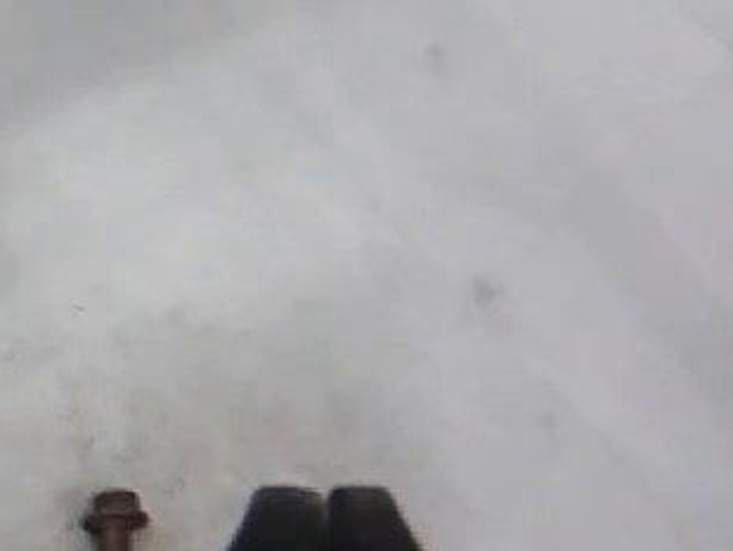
- the surface at column 568, row 8 ↔ the surface at column 303, row 436 distance: 37.4 cm
- Euclidean distance the surface at column 173, row 381 to the surface at column 91, row 523: 6.4 cm
- distance camera to the surface at column 528, row 183: 57.2 cm
- range the surface at column 417, row 469 to the surface at column 528, row 183: 19.0 cm
- camera-to-surface at column 639, row 537 distance: 47.3 cm
